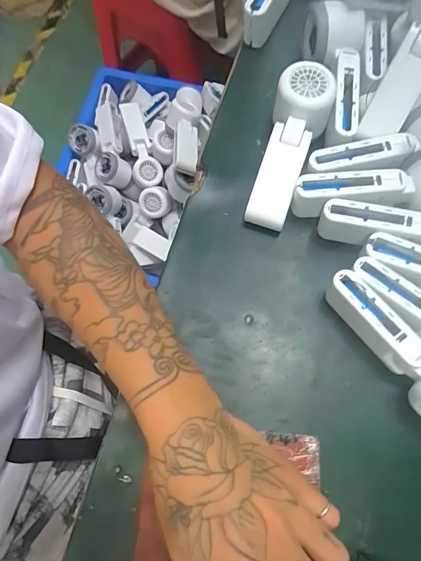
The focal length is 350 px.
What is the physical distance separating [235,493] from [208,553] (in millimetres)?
33

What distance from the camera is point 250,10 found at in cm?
41.7

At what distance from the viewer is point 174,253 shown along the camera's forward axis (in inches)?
14.31

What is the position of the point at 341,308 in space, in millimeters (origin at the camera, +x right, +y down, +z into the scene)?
(124, 28, 324)

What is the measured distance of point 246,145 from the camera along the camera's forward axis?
410 mm

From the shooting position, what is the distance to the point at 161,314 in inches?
10.56

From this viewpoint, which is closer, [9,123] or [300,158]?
[9,123]

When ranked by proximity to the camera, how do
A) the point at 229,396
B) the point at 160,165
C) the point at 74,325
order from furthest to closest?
1. the point at 160,165
2. the point at 229,396
3. the point at 74,325

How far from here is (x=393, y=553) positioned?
25.5 cm

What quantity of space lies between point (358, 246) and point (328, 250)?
0.095ft

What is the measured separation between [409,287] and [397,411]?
11.1 centimetres

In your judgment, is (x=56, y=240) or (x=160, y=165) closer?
(x=56, y=240)

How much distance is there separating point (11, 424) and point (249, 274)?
0.288m

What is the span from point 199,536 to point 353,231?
0.927ft

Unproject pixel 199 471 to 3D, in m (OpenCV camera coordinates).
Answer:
(-0.006, 0.115, 0.201)

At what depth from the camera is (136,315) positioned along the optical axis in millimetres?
260

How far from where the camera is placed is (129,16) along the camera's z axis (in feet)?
3.235

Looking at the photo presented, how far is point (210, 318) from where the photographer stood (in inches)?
13.32

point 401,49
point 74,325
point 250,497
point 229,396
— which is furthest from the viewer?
point 401,49

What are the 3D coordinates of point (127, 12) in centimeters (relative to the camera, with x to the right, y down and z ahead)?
(-19.7, -64.9, 98.2)

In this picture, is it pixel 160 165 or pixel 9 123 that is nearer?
pixel 9 123

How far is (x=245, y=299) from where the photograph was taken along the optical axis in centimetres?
34.2

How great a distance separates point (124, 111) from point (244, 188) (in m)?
0.517
